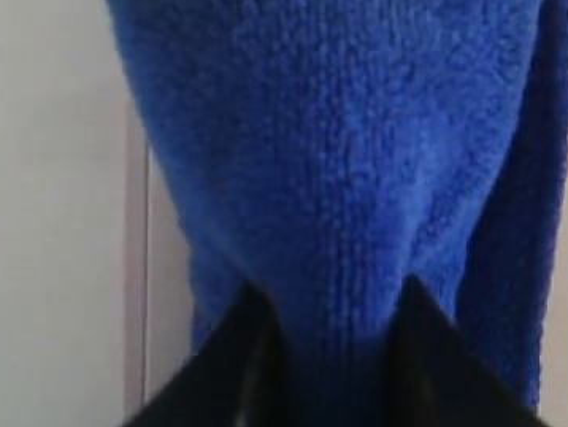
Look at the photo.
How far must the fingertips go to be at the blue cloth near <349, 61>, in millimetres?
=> I estimate 47 millimetres.
